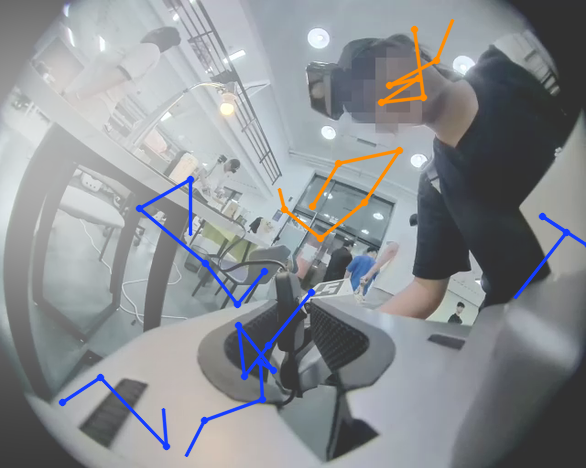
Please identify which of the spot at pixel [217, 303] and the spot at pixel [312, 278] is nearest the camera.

the spot at pixel [217, 303]

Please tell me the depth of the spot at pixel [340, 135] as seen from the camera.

422 cm

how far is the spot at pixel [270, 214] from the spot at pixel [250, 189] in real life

150 cm

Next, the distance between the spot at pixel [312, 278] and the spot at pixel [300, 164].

462 cm

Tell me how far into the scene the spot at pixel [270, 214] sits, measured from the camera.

515 cm

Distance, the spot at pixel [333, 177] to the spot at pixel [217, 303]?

558 cm

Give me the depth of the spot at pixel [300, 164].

562 cm

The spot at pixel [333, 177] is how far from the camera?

528 cm

